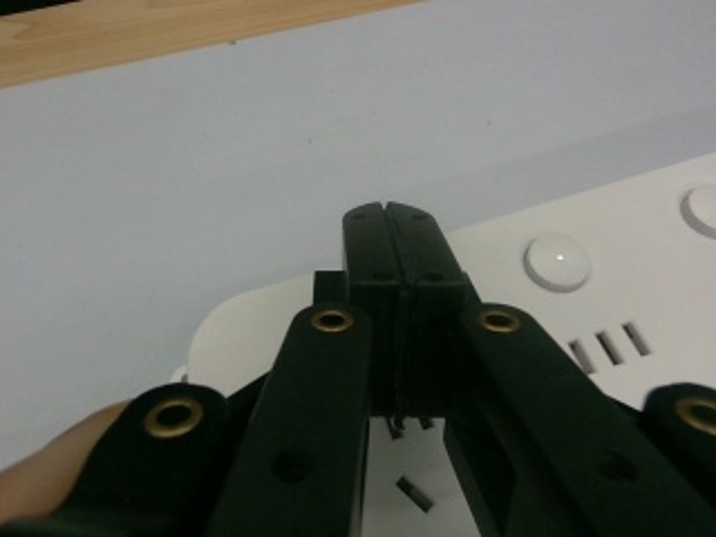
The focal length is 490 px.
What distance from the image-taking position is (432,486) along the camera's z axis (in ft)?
0.29

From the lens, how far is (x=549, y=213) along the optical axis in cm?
12.0

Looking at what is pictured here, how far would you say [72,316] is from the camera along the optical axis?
149mm

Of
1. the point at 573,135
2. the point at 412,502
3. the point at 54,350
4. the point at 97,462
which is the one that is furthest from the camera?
the point at 573,135

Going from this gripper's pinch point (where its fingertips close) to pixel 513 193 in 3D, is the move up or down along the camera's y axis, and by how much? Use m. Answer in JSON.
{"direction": "up", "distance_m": 0.032}

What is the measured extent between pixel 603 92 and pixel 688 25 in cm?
5.7

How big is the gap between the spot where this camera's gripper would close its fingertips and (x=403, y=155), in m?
0.08

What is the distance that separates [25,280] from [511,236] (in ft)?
0.50

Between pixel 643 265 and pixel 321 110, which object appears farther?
pixel 321 110

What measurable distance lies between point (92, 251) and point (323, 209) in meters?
0.08

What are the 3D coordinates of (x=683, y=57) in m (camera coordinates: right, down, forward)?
(0.128, -0.083, 0.191)

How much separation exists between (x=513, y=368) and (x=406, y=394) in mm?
25

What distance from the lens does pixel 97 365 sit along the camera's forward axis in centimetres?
14.0

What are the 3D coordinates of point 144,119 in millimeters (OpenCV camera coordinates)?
(-86, -60, 193)

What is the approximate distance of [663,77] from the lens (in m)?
0.19

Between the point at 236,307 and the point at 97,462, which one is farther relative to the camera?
the point at 236,307

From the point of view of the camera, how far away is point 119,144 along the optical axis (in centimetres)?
18.7

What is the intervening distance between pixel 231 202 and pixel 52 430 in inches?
3.44

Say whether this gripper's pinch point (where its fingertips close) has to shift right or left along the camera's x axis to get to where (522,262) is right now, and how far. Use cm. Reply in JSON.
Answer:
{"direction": "right", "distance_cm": 3.0}

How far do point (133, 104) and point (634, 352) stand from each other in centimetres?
19.9

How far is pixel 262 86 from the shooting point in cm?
19.9

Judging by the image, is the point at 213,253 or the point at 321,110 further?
the point at 321,110

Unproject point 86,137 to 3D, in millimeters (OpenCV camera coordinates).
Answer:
(-109, -52, 190)

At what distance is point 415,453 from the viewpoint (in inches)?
3.56

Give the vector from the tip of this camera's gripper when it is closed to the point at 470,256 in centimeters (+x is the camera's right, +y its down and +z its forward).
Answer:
(1.9, -0.9, 0.3)

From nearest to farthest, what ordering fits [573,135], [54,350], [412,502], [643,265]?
[412,502] < [643,265] < [54,350] < [573,135]

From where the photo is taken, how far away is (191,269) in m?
0.15
